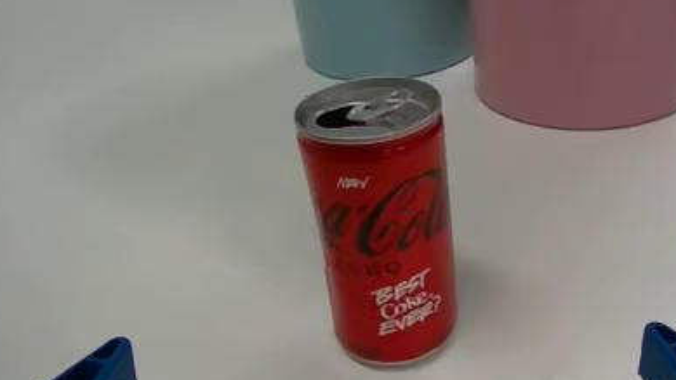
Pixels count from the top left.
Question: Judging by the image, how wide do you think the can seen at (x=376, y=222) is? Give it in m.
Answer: ~0.047 m

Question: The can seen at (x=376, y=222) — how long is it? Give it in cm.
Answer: ~11.0 cm

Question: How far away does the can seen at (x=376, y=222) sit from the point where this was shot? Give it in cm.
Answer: ~23.3 cm

